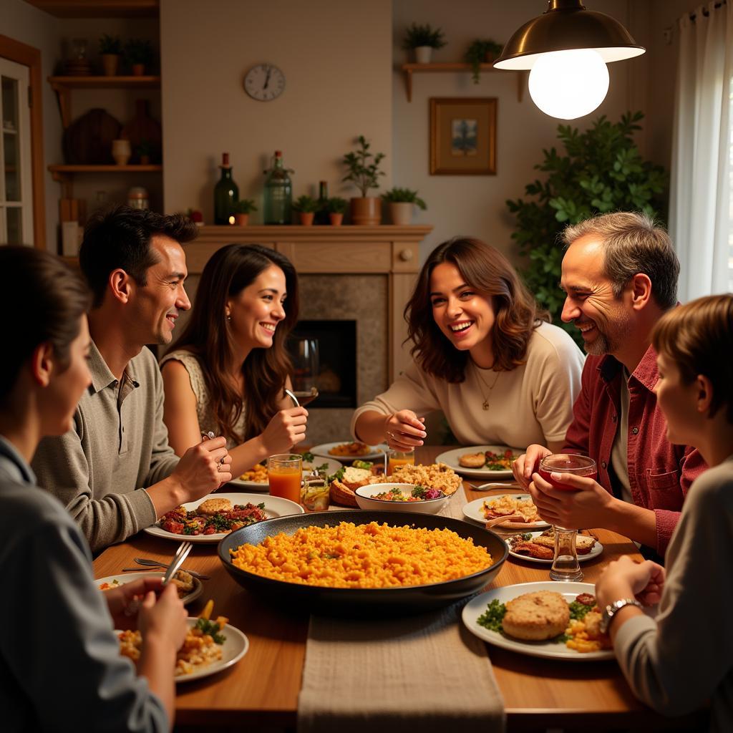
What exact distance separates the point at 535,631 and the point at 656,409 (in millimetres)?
919

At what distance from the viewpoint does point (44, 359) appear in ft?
3.44

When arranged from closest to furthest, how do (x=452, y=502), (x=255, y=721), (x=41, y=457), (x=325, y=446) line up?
(x=255, y=721)
(x=41, y=457)
(x=452, y=502)
(x=325, y=446)

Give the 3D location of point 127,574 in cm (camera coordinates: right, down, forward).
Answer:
(-45, 39, 159)

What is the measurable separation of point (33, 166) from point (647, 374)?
455 cm

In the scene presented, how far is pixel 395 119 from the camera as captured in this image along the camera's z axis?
5.65m

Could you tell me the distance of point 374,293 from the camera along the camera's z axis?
5465 millimetres

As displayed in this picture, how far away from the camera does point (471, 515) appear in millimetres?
1983

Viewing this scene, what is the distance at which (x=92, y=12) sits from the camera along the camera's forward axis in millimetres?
5492

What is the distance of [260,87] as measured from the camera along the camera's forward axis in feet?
17.7

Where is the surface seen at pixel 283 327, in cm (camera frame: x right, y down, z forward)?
(-31, -15, 317)

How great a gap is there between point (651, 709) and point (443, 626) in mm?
361

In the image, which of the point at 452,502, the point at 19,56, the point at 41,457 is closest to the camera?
the point at 41,457

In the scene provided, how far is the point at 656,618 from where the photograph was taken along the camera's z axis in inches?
45.2

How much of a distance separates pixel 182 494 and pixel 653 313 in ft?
4.18

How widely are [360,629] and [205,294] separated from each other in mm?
1802

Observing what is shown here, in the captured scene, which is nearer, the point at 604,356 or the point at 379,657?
the point at 379,657

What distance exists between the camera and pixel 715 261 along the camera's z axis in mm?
4090

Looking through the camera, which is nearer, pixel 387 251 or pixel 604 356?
pixel 604 356

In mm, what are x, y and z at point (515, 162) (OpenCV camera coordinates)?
(1001, -1371, 5641)

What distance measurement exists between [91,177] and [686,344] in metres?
5.35

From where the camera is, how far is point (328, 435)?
5543 mm

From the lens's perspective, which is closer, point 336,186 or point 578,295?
point 578,295
